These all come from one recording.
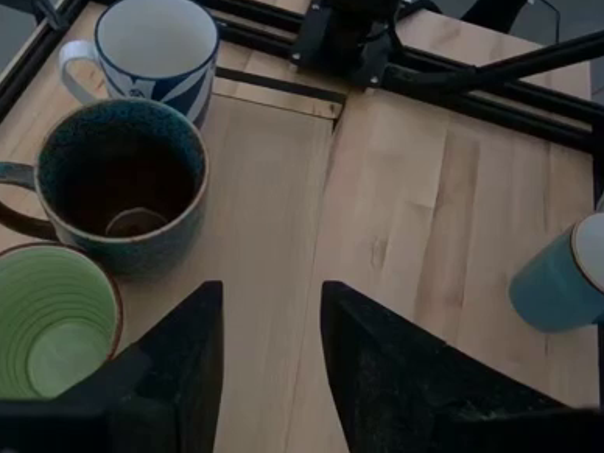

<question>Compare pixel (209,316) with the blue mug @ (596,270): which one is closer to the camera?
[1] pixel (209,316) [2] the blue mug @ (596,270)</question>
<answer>1</answer>
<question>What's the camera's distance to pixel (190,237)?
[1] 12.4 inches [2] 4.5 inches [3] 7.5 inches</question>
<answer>1</answer>
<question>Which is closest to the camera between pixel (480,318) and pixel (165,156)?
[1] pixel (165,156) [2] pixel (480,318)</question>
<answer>1</answer>
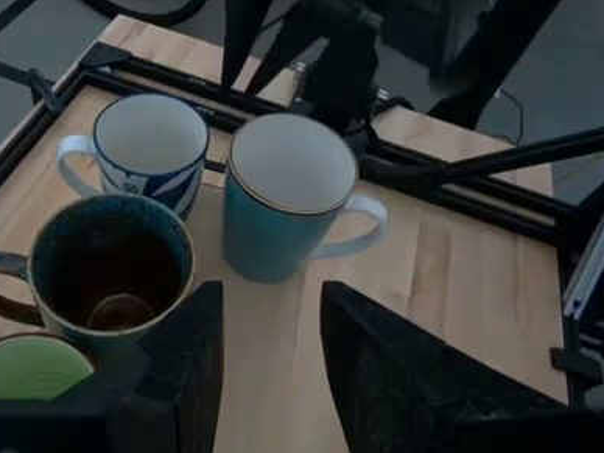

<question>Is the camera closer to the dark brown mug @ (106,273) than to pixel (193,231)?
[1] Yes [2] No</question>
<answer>1</answer>
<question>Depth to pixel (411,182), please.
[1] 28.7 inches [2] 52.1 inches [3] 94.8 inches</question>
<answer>1</answer>
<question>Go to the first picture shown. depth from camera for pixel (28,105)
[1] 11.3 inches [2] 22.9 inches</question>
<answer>2</answer>
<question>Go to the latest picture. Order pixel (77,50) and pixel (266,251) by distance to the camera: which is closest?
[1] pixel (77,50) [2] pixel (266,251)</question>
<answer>2</answer>
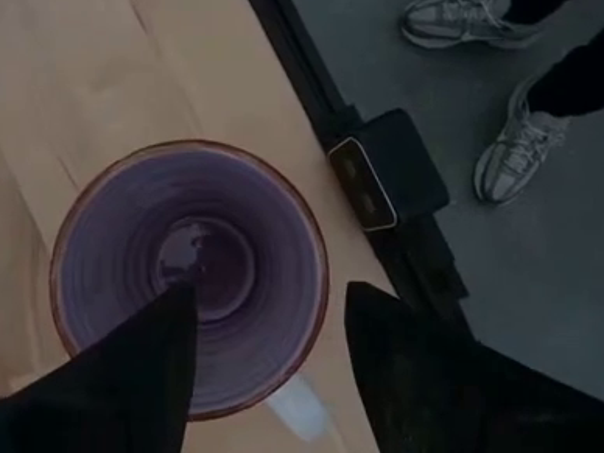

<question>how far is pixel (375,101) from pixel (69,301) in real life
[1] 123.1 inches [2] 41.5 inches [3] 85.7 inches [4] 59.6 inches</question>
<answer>2</answer>
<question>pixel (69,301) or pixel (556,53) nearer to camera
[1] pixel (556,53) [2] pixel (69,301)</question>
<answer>2</answer>
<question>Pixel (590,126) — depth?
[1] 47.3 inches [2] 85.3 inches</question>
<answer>1</answer>
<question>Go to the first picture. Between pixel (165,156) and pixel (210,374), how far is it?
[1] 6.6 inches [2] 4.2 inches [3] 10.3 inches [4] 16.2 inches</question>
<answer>3</answer>
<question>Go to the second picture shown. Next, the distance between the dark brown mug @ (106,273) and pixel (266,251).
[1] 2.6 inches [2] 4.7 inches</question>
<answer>2</answer>
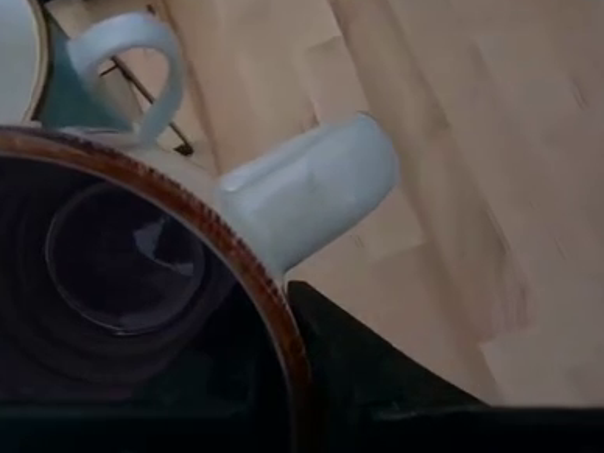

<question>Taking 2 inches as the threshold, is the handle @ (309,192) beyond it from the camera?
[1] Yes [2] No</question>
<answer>1</answer>
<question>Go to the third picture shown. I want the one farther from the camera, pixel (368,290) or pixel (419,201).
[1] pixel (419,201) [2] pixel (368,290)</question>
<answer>1</answer>
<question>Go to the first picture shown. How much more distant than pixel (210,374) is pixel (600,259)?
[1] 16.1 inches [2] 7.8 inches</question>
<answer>1</answer>
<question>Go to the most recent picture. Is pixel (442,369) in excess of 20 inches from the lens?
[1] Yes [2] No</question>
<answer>2</answer>
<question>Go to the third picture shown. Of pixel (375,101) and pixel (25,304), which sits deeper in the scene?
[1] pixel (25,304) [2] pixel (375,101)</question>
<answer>2</answer>
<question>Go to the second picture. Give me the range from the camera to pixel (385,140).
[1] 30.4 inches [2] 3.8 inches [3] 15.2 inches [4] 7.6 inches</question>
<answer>1</answer>
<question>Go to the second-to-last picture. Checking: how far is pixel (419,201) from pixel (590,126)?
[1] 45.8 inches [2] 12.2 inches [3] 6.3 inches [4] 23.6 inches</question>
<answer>1</answer>
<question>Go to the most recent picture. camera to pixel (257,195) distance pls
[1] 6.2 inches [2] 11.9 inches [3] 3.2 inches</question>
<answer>3</answer>
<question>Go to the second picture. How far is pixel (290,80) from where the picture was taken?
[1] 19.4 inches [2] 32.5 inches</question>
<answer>2</answer>
